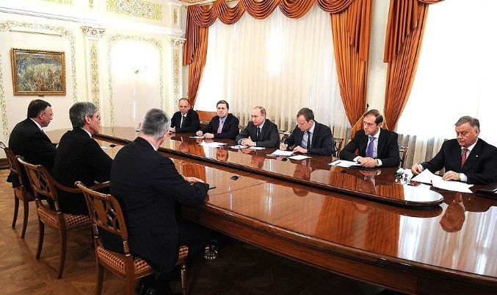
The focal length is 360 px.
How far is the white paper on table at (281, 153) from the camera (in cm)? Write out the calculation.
Edge pixels: (271, 153), (293, 153)
Actual span ≈ 23.0 cm
Span in the image = 293 - 271 = 22 px
Depth = focal length · actual span / span in the image = 360 · 23.0 / 22 = 376.4 cm
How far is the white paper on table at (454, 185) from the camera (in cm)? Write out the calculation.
Edge pixels: (431, 181), (472, 191)
Actual span ≈ 30.4 cm
Span in the image = √((472 - 431)² + (191 - 181)²) = 42 px
Depth = focal length · actual span / span in the image = 360 · 30.4 / 42 = 260.6 cm
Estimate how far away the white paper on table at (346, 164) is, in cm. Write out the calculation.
Edge pixels: (331, 162), (360, 165)
Actual span ≈ 26.5 cm
Span in the image = √((360 - 331)² + (165 - 162)²) = 29 px
Depth = focal length · actual span / span in the image = 360 · 26.5 / 29 = 329.0 cm
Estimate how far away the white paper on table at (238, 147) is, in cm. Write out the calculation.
Edge pixels: (230, 148), (248, 146)
Actual span ≈ 20.7 cm
Span in the image = √((248 - 230)² + (148 - 146)²) = 18 px
Depth = focal length · actual span / span in the image = 360 · 20.7 / 18 = 414.0 cm
